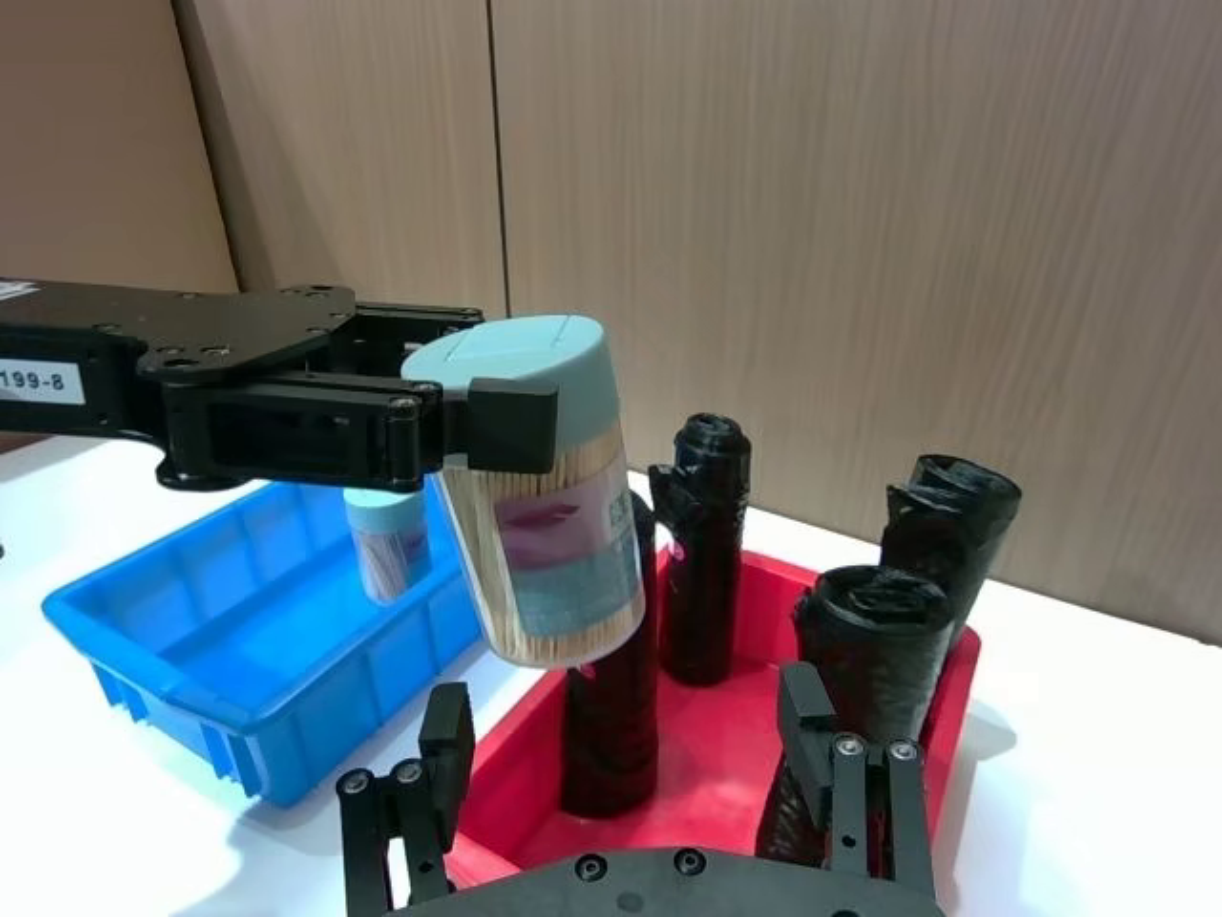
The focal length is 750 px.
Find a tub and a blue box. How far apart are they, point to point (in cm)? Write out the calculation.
Tub: at (390, 545), depth ≈ 48.0 cm
Blue box: at (210, 650), depth ≈ 46.3 cm
Difference in the image plane ≈ 12.5 cm
Depth difference = 48.0 − 46.3 = 1.7 cm
Straight-line distance = √(difference in the image plane² + depth difference²) = √(12.5² + 1.7²) = 12.6 cm
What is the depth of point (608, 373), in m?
0.175
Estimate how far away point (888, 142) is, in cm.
47.2
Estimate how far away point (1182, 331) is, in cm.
42.8
